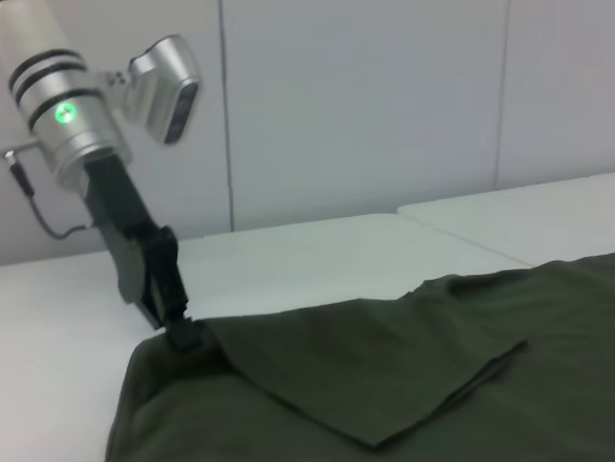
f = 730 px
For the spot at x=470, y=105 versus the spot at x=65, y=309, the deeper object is the spot at x=470, y=105.
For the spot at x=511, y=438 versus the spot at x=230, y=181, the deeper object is the spot at x=230, y=181.
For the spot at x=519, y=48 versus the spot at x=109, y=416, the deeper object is the spot at x=519, y=48.
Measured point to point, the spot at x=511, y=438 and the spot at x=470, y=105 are 67.2 centimeters apart.
